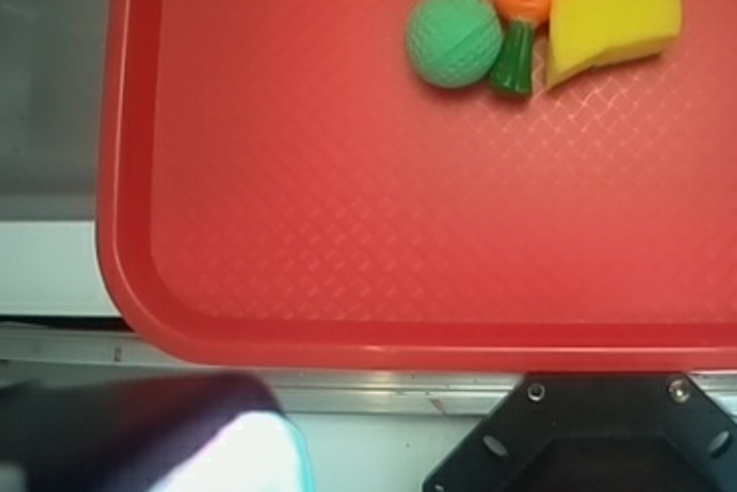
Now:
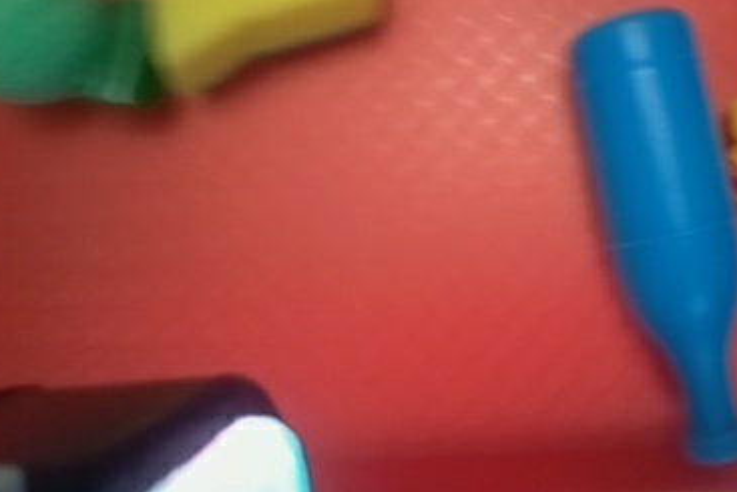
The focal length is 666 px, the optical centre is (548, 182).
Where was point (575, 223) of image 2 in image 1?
out of view
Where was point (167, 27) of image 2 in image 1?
[556, 48]
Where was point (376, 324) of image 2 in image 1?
[657, 238]
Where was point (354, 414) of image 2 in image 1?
[642, 293]
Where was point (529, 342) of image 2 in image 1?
out of view
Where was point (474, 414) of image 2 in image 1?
[715, 296]
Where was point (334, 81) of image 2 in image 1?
[633, 87]
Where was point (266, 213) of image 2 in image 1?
[589, 167]
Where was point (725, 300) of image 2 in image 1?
out of view
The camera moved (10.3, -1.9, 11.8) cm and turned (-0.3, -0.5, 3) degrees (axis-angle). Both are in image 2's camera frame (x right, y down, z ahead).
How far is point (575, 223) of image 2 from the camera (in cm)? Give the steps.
Same point in image 1: out of view, so can't triangulate
Estimated depth ≈ 19.2 cm
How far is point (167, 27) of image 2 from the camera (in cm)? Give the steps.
Same point in image 1: (556, 48)
Lens distortion: too large to triangulate
Estimated depth ≈ 17.5 cm
